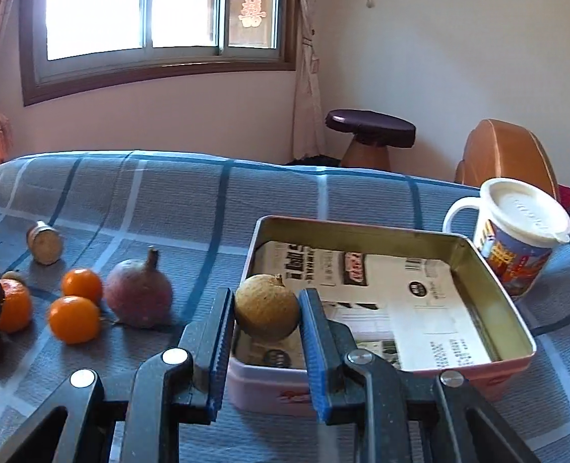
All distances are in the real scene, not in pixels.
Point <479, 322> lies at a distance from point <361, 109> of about 2344 mm.
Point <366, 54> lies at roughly 2047 mm from the camera.
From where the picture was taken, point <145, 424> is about 53 mm away.
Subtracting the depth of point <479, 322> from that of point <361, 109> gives 2050 mm.
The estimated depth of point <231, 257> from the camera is 291 mm.
